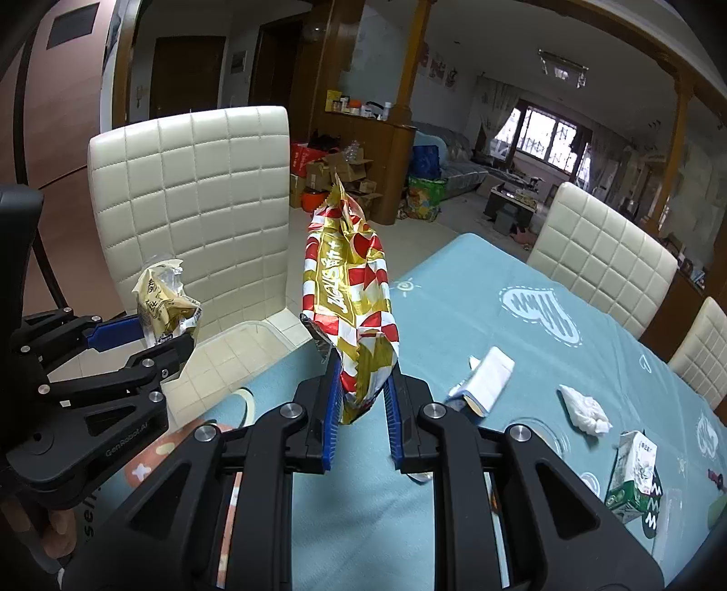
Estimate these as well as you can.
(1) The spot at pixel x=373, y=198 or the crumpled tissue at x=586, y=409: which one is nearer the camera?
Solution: crumpled tissue at x=586, y=409
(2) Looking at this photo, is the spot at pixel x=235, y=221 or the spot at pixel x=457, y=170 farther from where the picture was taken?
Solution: spot at pixel x=457, y=170
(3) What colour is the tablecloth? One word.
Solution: Blue
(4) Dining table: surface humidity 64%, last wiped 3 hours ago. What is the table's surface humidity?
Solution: The table's surface humidity is 64%.
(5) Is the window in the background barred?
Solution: Yes, the window has bars across it.
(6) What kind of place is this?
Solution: A home dining area
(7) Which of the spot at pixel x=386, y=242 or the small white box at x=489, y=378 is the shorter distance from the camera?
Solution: small white box at x=489, y=378
